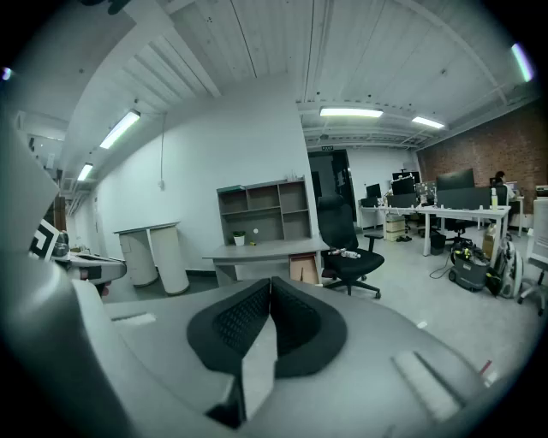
[request] How much distance separates the camera from the spot at <204, 152>? Give it in cm.
[reply] That's 140 centimetres.
[request] How far back from the lens is the spot at <157, 258>? Give it in cm.
[reply] I'd say 104 centimetres.
[request] closer to camera: the spot at <287, 113> or the spot at <155, 231>?
[reply] I'd say the spot at <155, 231>.
[request] Q: distance between the spot at <157, 258> and the spot at <154, 184>? Give it in cm.
[reply] It comes to 119 centimetres.
[request] Which is the far one, the spot at <323, 179> or the spot at <154, 184>?
[reply] The spot at <323, 179>, it's more distant.
[request] Is the spot at <312, 138> at less than 500 centimetres from the camera? Write 1 for yes and 0 for no.
[reply] 1
